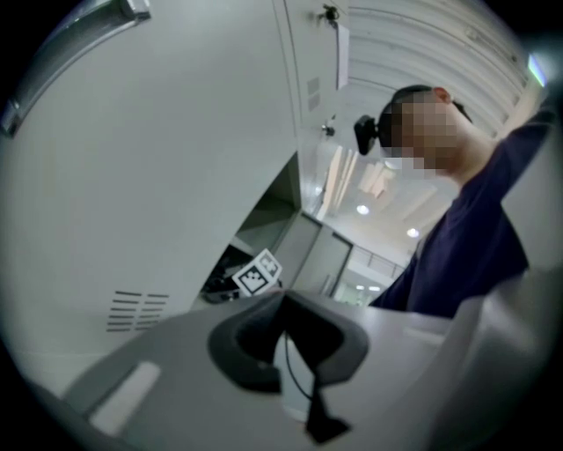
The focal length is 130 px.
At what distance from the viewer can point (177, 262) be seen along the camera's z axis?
11.9 centimetres

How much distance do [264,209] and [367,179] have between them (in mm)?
4750

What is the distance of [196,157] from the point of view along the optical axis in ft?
0.319

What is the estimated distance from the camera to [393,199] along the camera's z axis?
387.1 centimetres

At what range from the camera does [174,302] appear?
128 mm

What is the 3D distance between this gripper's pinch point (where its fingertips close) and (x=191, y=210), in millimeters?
120

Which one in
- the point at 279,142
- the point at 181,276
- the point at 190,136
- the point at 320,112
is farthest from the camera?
the point at 320,112

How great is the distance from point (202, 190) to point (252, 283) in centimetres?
20.9

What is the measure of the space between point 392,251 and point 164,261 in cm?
740.1

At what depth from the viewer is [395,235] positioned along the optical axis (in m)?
4.722

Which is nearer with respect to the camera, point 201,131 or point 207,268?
point 201,131

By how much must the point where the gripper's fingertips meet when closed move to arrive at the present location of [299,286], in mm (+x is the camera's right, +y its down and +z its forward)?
(47, 150, 307)

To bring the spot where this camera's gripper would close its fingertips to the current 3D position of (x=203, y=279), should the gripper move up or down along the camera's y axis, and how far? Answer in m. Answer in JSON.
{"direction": "down", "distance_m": 0.025}

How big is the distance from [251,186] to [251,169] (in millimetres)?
24

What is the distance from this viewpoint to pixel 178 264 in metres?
0.121

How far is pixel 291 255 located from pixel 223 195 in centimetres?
34.2

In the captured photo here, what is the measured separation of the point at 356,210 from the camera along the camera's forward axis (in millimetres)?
5170

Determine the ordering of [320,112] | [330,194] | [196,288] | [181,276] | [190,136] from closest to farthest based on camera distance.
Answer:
1. [190,136]
2. [181,276]
3. [196,288]
4. [320,112]
5. [330,194]

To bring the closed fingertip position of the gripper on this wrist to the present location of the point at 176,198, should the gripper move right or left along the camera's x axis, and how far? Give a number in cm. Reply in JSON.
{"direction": "left", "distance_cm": 10.1}

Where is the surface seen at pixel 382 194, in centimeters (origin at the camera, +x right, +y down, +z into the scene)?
(354.4, -111.9, 403.0)

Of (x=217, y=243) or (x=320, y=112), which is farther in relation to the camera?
(x=320, y=112)

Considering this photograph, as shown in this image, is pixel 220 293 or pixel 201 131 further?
pixel 220 293

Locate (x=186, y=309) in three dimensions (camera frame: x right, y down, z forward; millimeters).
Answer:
(-142, 124, 150)

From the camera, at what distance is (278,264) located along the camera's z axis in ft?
1.014

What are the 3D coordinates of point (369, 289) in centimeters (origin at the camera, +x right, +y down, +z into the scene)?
(374.5, 275.2, 479.6)

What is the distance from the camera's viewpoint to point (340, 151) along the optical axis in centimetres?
338.5

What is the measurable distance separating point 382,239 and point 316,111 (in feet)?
21.090
